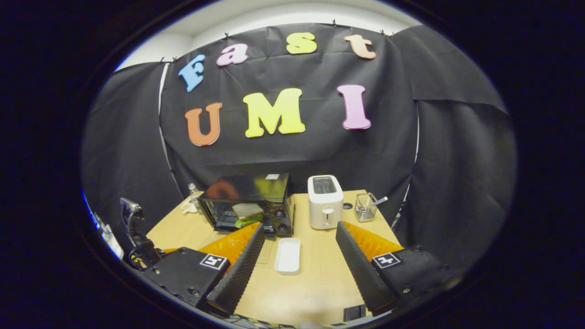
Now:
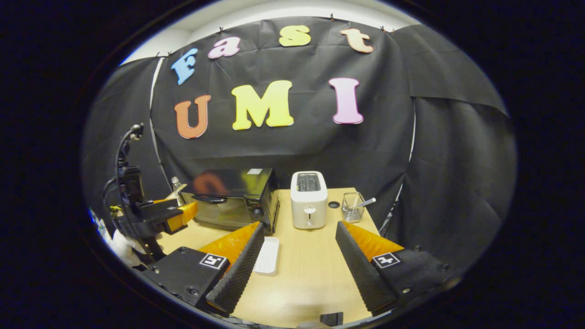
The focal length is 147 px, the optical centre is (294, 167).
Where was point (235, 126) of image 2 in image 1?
[247, 133]
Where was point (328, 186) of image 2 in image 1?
[343, 188]
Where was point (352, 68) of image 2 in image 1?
[358, 74]
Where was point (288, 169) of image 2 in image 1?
[303, 174]
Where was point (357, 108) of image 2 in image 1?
[365, 114]
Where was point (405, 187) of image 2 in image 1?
[412, 187]
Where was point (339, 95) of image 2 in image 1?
[347, 101]
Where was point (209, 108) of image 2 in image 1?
[221, 116]
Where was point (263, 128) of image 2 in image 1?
[276, 135]
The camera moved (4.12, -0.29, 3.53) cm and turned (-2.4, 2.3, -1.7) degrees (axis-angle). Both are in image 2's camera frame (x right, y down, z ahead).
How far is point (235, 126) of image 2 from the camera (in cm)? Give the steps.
In image 1: (247, 133)
Lens distortion: too large to triangulate
Depth ≈ 79.3 cm
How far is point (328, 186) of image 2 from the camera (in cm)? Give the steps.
In image 1: (343, 188)
Lens distortion: small
Corrected for the turn = (343, 188) rotated by (2.4, -2.3, 1.7) degrees = (336, 183)
Parallax in x = 336 − 328 = 8 px, too small to triangulate
Depth ≈ 88.8 cm
